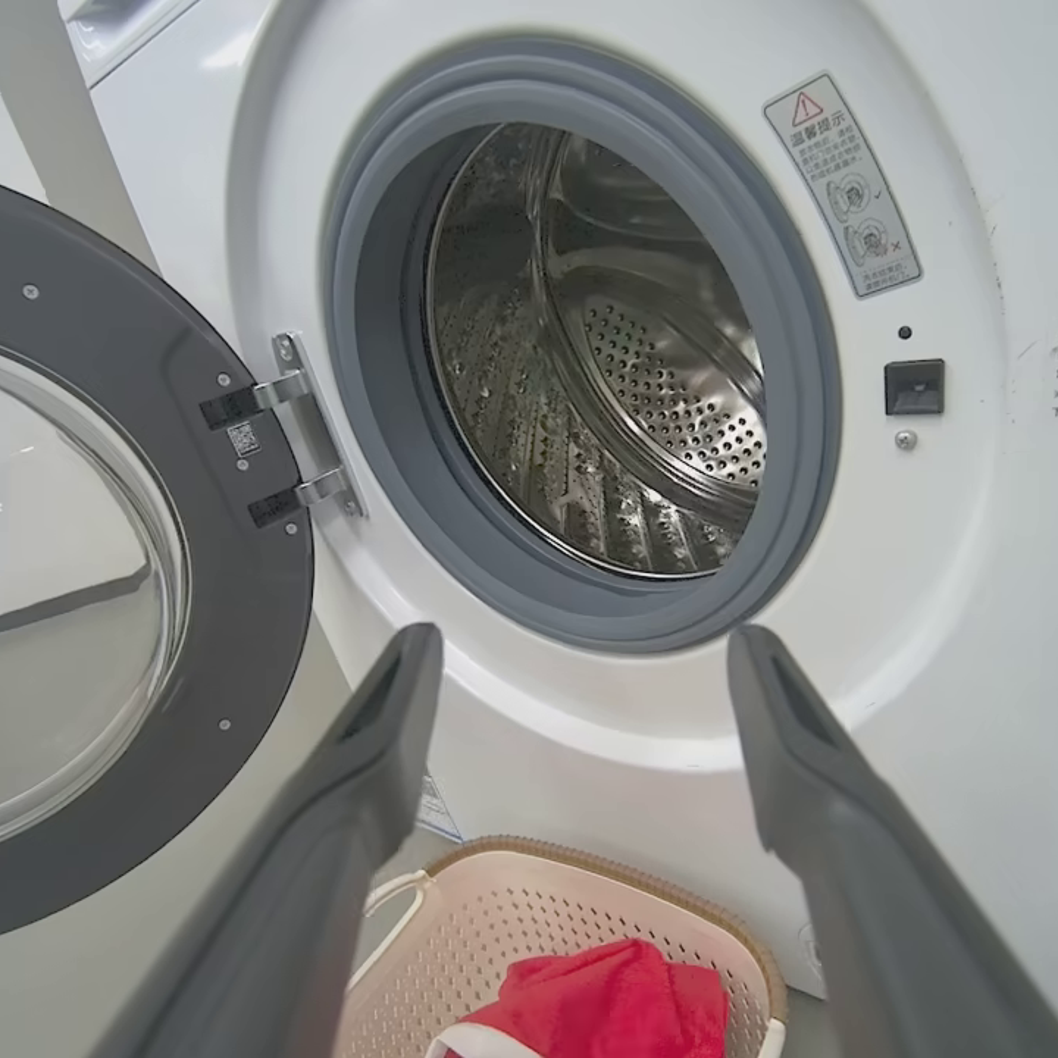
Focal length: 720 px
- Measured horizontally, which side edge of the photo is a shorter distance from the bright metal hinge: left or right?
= left
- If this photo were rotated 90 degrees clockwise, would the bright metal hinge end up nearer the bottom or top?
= top
